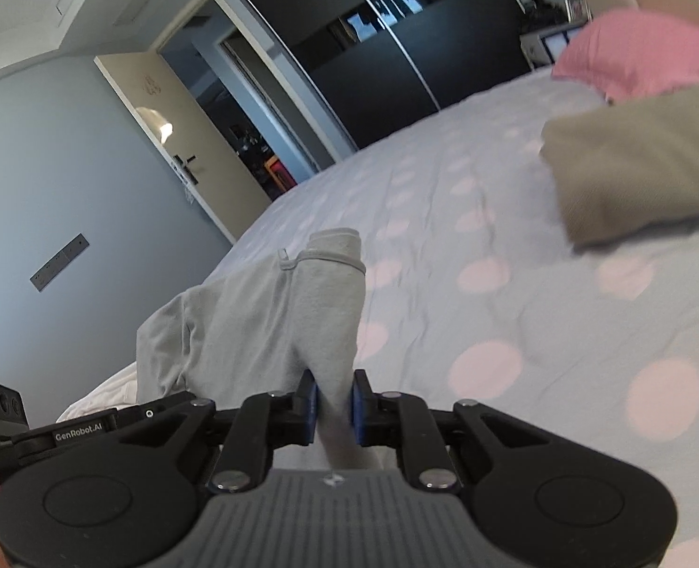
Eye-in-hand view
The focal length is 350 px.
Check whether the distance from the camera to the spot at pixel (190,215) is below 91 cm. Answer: No
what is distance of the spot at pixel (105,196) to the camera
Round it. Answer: 164 cm
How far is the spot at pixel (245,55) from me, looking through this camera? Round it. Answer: 309 cm
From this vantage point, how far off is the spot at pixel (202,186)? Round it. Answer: 212 cm
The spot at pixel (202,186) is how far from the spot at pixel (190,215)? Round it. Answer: 21 cm
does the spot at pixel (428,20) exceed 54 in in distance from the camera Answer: Yes
